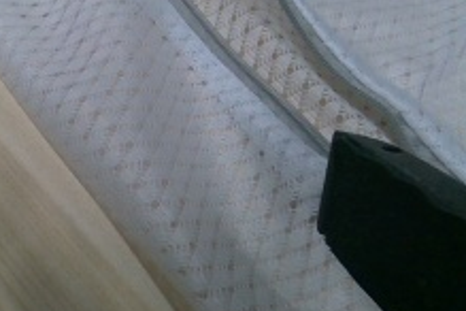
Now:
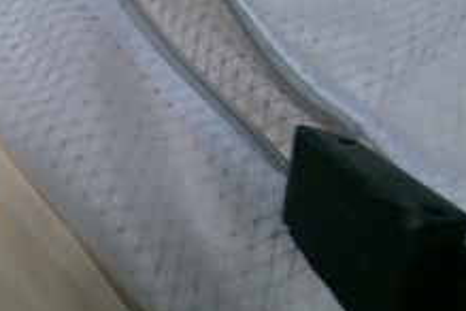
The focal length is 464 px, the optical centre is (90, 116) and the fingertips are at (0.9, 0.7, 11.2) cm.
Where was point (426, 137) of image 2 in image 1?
out of view
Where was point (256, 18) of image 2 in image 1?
[297, 0]
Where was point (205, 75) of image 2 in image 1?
[241, 55]
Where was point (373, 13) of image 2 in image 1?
[413, 4]
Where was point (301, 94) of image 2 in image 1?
[342, 78]
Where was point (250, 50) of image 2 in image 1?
[288, 31]
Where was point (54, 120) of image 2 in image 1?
[86, 90]
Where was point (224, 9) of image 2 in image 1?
out of view
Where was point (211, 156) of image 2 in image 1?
[247, 137]
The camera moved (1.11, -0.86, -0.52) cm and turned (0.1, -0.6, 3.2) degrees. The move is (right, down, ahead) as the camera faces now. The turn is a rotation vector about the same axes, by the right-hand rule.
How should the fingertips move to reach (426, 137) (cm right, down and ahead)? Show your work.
In image 1: out of view, so can't triangulate
Depth ≈ 14.3 cm
Right of the camera ≈ 10.5 cm
Down from the camera ≈ 0.6 cm
From the fingertips = (right, down, depth) - fingertips = (10.5, 0.6, 14.3) - (0.9, 0.7, 11.2) = (9.6, -0.1, 3.1) cm
If I closed now, would that point be between the fingertips? no
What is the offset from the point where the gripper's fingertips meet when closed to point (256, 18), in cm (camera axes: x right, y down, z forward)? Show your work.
In image 1: (297, 0)
Lens distortion: small
Corrected for the turn = (297, 0) rotated by (-0.1, 0.6, -3.2) degrees = (296, -11)
Parallax in x = 296 - 256 = 40 px
Pixels from centre = 296 - 90 = 206 px
Depth = (focal length · move right - pixels from centre · move ahead) / parallax = (464 · 1.11 - 206 · (-0.52)) / 40 = (515.04 - (-107.12)) / 40 = 622.16 / 40 = 15.6 cm
Right of the camera = (x - centre x) · depth / focal length = (256 - 90) · 15.6 / 464 = 5.6 cm
Down from the camera = (y - centre y) · depth / focal length = (18 - 116) · 15.6 / 464 = -3.3 cm
From the fingertips = (right, down, depth) - fingertips = (5.6, -3.3, 15.6) - (0.9, 0.7, 11.2) = (4.7, -4.0, 4.4) cm
If I closed now, would that point be between the fingertips? no
